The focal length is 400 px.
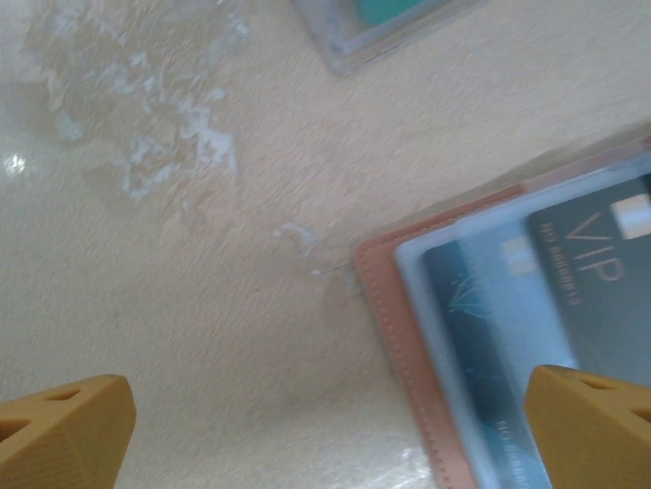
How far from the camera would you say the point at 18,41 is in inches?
5.67

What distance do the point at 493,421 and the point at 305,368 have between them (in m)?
0.059

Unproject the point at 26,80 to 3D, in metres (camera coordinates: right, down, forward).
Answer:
(-0.107, -0.059, 0.143)

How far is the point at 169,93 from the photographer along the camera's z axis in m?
0.140

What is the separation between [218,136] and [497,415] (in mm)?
126

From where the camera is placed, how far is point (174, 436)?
13.1cm

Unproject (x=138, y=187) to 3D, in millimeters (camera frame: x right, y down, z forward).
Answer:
(-64, -19, 138)

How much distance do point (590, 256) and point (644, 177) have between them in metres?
0.029

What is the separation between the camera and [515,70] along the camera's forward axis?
0.134 m

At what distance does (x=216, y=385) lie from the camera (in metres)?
0.132

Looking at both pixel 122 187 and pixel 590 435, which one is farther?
pixel 122 187

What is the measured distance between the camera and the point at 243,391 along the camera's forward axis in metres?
0.131

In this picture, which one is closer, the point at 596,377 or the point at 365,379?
the point at 596,377

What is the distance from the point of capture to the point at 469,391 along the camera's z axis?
0.117 m

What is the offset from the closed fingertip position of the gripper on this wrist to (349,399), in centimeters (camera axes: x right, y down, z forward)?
(0.8, 1.7, 3.5)

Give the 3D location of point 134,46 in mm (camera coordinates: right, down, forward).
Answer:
(-67, -70, 142)

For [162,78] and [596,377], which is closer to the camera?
[596,377]

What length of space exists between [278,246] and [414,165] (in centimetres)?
5.3

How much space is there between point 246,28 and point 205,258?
0.082 m

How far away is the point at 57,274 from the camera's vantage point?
137mm

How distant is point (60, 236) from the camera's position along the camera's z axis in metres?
0.138

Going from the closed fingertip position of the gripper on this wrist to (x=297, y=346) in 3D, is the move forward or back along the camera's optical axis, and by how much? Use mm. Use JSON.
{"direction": "forward", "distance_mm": 38}

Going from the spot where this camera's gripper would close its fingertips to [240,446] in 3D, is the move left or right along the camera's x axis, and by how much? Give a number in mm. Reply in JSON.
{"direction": "left", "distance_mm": 28}

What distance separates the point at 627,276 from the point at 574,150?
4.4 cm

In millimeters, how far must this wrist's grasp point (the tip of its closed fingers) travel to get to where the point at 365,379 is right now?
39
